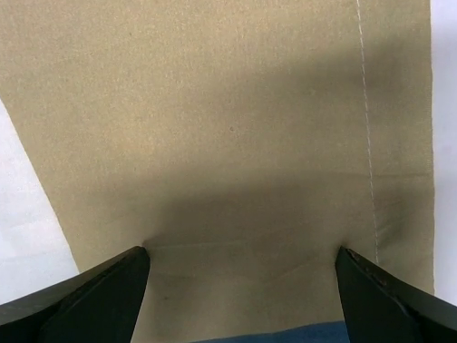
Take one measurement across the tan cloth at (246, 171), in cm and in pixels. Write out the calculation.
Actual size ≈ 15.4 cm
Edges: (36, 171), (432, 171)
Apparent size = 432 - 36 = 396 px
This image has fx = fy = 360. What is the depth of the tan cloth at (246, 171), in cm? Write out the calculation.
Distance from the camera = focal length × actual size / apparent size = 360 × 15.4 / 396 = 14.0 cm
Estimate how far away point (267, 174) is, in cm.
13.7
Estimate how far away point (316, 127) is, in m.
0.129
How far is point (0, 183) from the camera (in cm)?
14.2
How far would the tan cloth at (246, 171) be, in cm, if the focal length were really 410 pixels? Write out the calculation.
Distance from the camera = focal length × actual size / apparent size = 410 × 15.4 / 396 = 15.9 cm
